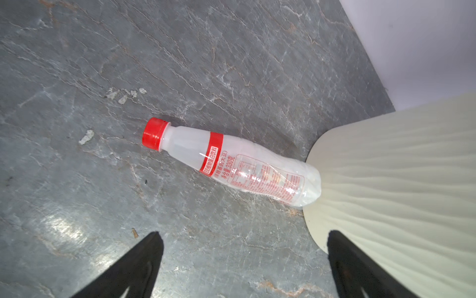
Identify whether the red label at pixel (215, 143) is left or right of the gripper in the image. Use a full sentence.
The red label at pixel (215, 143) is positioned to the gripper's left.
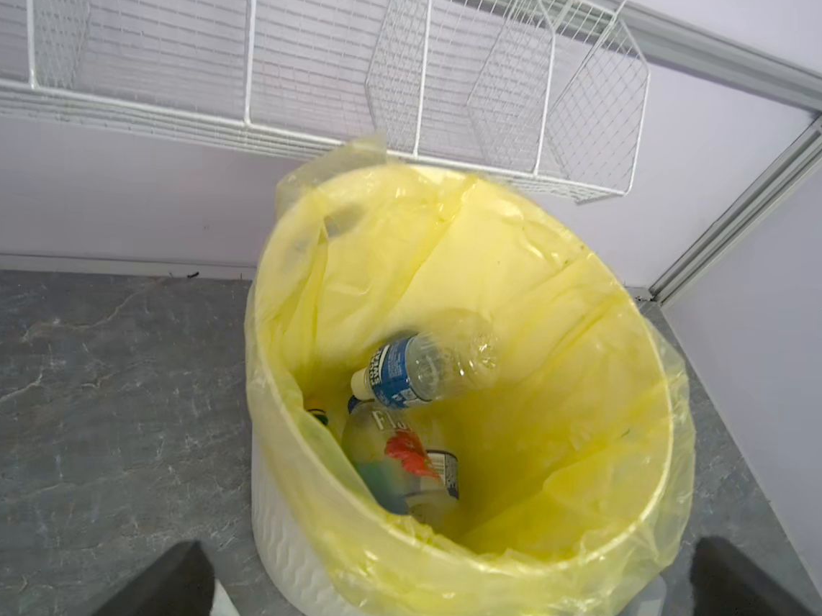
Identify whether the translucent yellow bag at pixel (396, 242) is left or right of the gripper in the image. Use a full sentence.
The translucent yellow bag is positioned to the gripper's left.
